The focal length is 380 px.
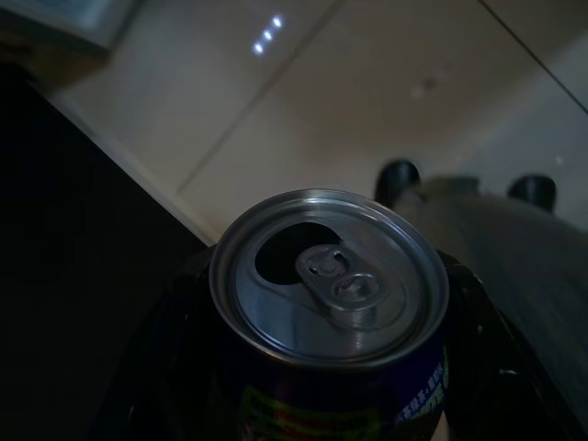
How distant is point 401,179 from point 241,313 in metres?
0.52

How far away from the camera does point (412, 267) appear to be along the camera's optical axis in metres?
0.08

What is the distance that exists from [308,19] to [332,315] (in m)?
0.55

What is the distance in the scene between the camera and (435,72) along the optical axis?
55.1 cm

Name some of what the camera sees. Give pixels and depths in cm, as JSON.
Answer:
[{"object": "dark blue aluminium drink can", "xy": [329, 285], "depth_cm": 7.7}]

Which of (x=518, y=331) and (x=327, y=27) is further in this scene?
(x=327, y=27)

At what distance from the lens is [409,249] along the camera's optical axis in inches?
3.38

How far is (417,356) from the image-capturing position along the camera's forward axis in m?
0.07

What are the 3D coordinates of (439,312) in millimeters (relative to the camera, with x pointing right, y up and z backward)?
(28, -18, -73)

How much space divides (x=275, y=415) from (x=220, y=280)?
0.091 ft

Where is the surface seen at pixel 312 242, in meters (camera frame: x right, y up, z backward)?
(0.004, -0.005, -0.088)

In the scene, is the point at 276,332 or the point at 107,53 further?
the point at 107,53

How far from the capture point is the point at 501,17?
524mm

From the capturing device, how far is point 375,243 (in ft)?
0.29

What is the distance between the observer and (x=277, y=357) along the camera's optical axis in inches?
2.51

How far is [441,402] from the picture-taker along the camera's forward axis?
7.4 cm
